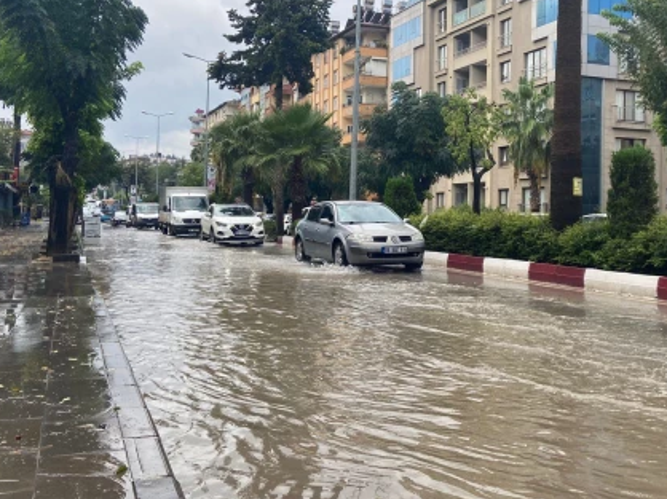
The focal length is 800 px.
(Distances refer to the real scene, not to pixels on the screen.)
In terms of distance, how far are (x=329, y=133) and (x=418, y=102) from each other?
9.19m

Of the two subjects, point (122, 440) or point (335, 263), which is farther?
point (335, 263)

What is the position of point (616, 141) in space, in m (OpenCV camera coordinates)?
(16.92, -6.47, 46.32)

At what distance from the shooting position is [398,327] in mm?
9228

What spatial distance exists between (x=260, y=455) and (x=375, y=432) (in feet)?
2.50

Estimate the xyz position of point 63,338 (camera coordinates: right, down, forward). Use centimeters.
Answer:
(-271, 89, 824)

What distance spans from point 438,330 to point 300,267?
10174 millimetres

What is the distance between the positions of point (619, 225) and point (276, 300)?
7.56m

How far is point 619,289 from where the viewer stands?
14196mm

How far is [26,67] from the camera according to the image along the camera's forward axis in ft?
61.0

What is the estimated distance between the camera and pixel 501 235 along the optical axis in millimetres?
19097

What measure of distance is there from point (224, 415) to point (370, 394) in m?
1.12

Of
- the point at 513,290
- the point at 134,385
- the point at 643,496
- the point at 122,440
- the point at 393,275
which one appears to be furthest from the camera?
the point at 393,275

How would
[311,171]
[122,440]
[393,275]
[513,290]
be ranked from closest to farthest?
1. [122,440]
2. [513,290]
3. [393,275]
4. [311,171]

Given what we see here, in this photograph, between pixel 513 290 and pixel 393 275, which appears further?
pixel 393 275

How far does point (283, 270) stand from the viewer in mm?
17978

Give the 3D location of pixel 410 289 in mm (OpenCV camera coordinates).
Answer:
(1343, 686, 13742)

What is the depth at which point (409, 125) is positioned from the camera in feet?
135

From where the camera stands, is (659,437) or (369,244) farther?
(369,244)

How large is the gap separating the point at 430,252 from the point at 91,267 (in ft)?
28.0

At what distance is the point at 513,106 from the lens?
3936cm

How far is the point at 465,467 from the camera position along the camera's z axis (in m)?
4.24

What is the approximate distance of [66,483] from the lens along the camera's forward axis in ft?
12.9
